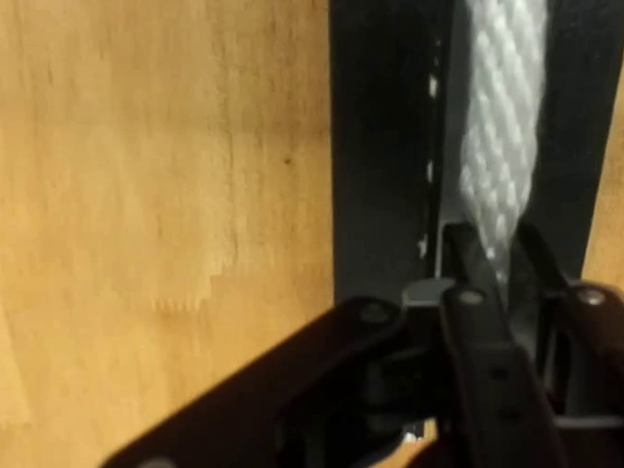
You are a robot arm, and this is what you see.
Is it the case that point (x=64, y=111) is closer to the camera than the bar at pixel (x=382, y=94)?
Nope.
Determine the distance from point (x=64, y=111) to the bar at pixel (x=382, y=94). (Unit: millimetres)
112 mm.
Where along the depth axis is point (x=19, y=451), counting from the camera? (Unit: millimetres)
300 mm.
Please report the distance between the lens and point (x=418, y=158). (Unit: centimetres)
16.5 cm.
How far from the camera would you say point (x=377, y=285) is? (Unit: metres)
0.188 m.
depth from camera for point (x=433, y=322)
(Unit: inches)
5.0 in.
